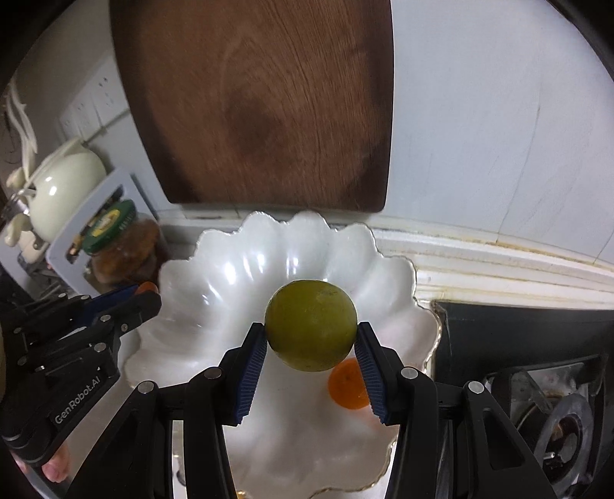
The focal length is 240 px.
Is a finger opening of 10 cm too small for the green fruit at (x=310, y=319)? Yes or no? No.
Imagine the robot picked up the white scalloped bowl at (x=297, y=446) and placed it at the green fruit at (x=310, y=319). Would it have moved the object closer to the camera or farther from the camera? closer
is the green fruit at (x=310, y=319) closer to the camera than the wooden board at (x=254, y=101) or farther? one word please closer
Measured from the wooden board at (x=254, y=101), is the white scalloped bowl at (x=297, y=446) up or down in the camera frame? down
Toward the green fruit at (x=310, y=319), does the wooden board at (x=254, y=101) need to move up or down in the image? down
